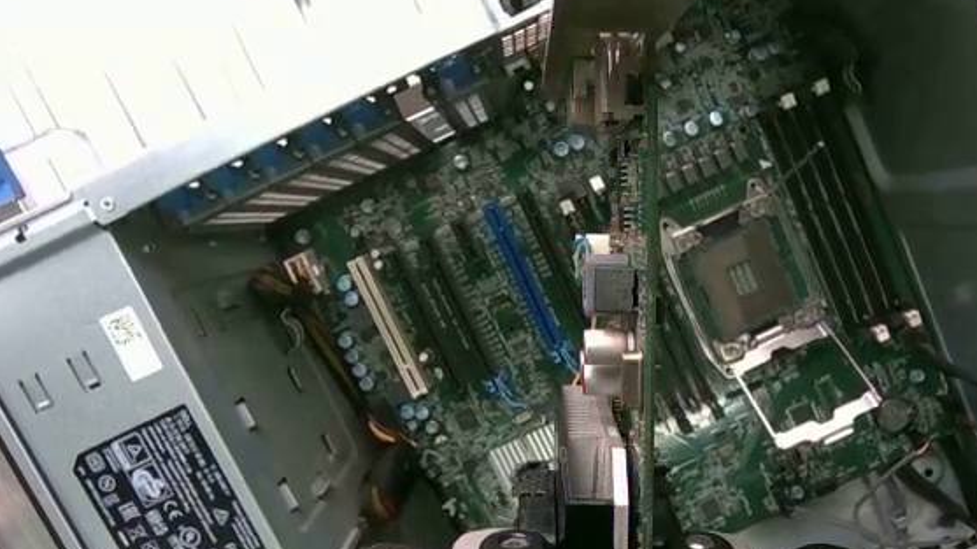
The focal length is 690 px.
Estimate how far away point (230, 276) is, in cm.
32.7
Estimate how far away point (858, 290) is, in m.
0.41
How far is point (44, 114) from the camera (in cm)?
40.3
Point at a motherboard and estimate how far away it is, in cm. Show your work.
Pixel: (442, 263)
Endpoints: (370, 398), (871, 195)
Size in pixels = sqrt((871 - 370)^2 + (398 - 195)^2) = 541 px
Physical size: about 31.6 cm
Depth = focal length * physical size / size in pixels = 690 * 31.6 / 541 = 40.3 cm
